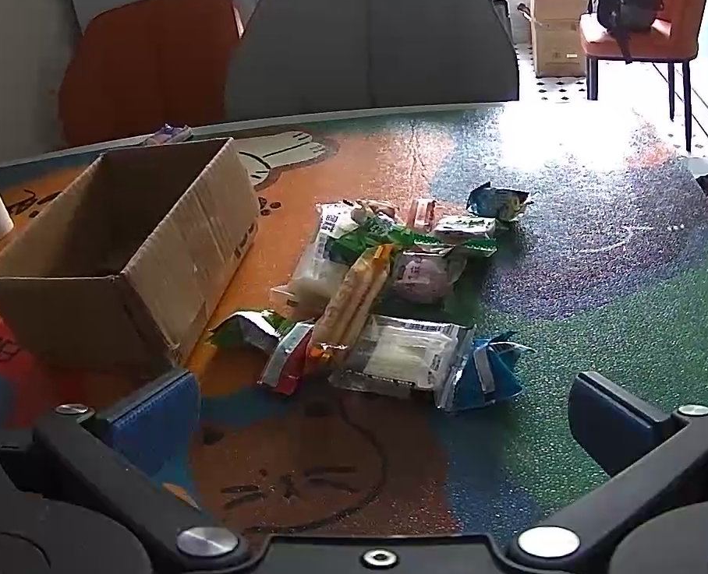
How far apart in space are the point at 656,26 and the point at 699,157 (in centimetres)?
52.8

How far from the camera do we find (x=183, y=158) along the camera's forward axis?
0.53 metres

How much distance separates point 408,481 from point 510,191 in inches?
11.13

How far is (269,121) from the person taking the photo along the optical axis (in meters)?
0.79

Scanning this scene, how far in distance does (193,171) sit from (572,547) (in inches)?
20.53

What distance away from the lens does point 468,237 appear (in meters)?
0.44

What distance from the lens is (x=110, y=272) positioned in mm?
538

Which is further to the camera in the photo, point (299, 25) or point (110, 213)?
point (299, 25)

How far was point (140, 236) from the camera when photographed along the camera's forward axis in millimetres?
584

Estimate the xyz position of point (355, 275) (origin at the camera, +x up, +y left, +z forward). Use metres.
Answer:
(0.008, -0.001, 0.410)

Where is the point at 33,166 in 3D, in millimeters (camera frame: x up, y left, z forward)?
(188, 531, 842)

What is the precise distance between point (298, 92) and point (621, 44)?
4.544 feet

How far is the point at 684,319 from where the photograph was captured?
378 millimetres

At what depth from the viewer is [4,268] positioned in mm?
418

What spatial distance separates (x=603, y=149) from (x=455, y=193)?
182 millimetres

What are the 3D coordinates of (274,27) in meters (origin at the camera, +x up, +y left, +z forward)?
(0.430, 0.137, 0.896)

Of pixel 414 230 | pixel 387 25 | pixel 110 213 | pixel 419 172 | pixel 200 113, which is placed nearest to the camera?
pixel 414 230

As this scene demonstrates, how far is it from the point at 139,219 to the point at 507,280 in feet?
1.23

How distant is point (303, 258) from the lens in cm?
46.4

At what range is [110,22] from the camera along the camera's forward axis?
3.657ft

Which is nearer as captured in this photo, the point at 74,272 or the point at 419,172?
the point at 74,272

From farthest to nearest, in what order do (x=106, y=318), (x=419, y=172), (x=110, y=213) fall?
(x=419, y=172) > (x=110, y=213) > (x=106, y=318)

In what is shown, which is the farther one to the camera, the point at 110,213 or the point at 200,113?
the point at 200,113
